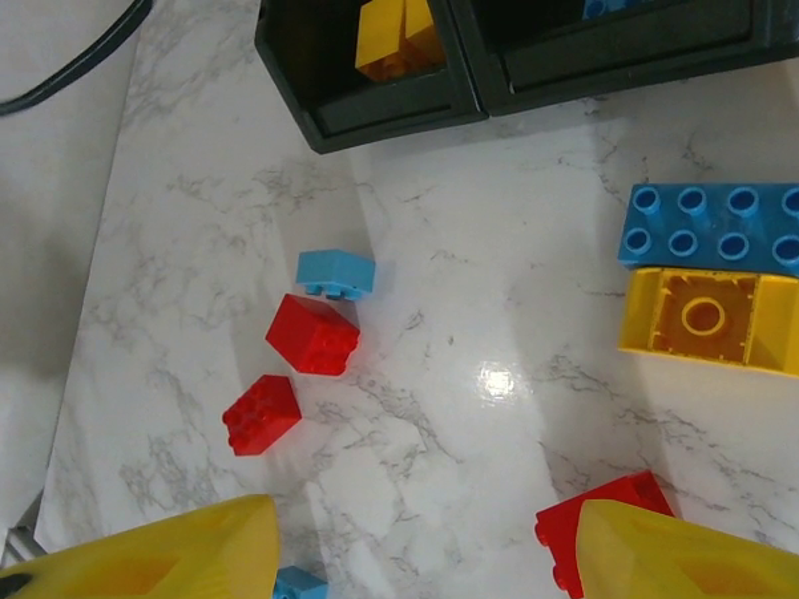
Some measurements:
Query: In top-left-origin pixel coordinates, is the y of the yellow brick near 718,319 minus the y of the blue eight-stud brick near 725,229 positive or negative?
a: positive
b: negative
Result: a
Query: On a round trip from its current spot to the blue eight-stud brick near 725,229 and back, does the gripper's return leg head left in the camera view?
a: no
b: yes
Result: b
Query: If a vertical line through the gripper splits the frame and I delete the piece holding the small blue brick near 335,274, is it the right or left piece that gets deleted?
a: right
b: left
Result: b
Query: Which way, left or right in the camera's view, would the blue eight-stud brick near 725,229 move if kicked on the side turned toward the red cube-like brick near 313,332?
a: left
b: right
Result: b
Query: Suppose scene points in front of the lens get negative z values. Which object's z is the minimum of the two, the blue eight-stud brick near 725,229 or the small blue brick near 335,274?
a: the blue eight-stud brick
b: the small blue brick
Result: b
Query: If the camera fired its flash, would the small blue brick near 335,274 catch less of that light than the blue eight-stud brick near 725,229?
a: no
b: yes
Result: b
